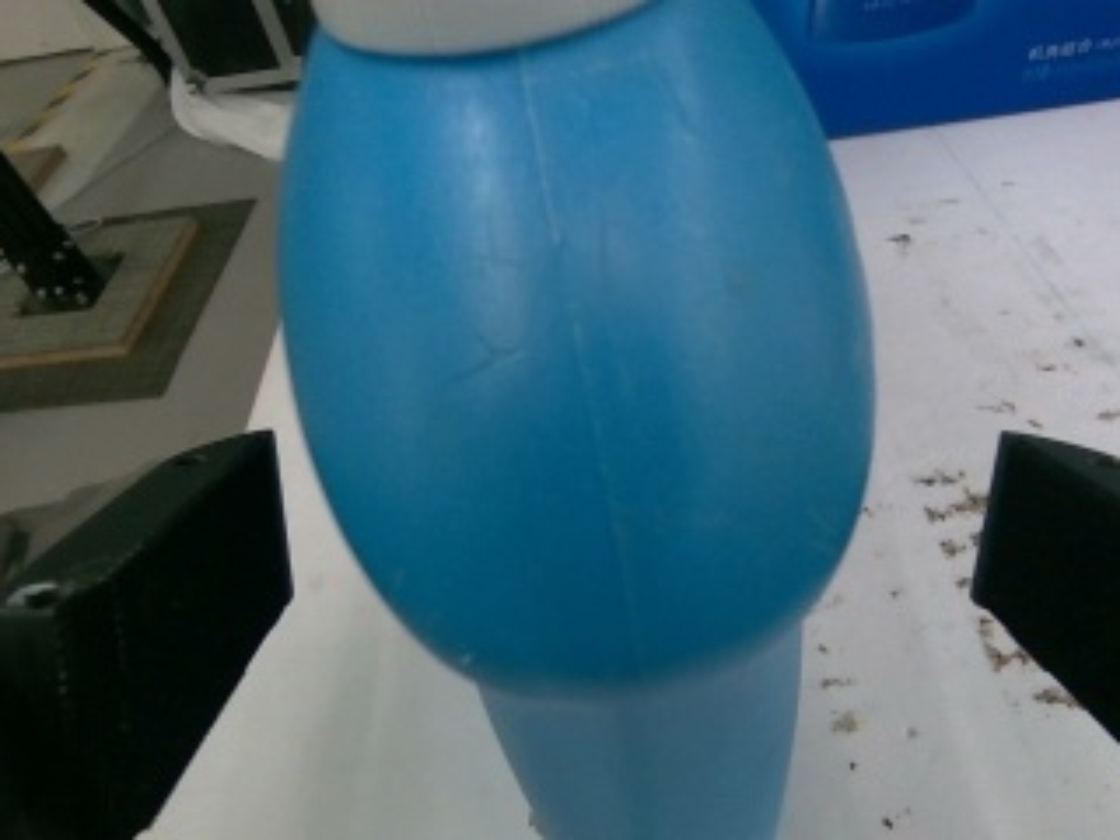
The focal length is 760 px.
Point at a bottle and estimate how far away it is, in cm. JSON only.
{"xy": [572, 351], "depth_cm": 5.2}
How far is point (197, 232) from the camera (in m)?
1.623
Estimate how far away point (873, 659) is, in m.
0.193
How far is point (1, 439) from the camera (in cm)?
129.1
